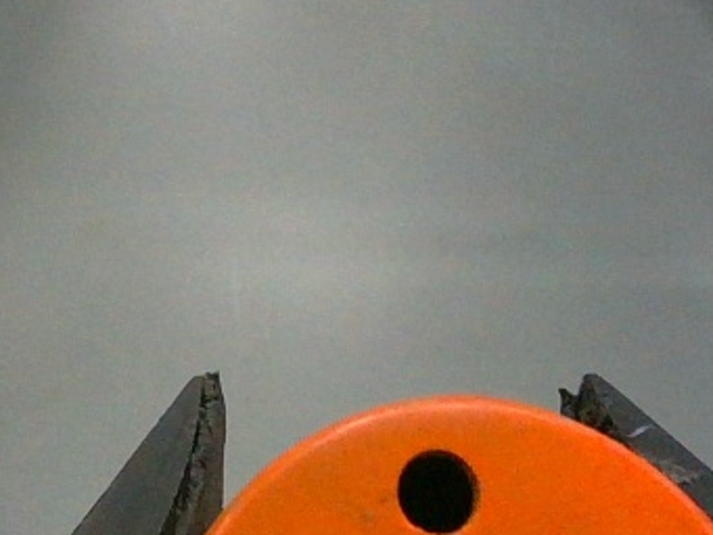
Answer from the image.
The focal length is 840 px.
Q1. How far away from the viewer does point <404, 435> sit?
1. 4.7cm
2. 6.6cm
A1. 2

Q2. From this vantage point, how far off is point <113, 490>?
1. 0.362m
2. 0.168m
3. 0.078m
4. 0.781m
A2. 3

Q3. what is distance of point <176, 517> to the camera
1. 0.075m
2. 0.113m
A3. 1

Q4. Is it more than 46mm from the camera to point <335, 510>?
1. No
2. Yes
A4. 2

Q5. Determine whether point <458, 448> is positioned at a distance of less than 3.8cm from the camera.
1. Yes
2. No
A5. 2

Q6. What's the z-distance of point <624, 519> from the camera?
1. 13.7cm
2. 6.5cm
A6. 2

